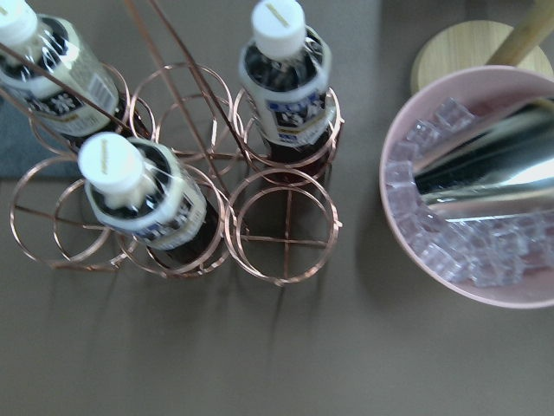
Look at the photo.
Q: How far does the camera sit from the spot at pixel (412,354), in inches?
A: 15.2 in
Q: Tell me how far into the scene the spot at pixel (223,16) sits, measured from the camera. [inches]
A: 18.6 in
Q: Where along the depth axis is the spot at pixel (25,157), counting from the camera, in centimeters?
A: 44.5 cm
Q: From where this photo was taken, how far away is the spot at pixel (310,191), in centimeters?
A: 42.4 cm
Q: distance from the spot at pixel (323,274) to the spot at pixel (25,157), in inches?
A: 13.8 in
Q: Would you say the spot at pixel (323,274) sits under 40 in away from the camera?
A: yep
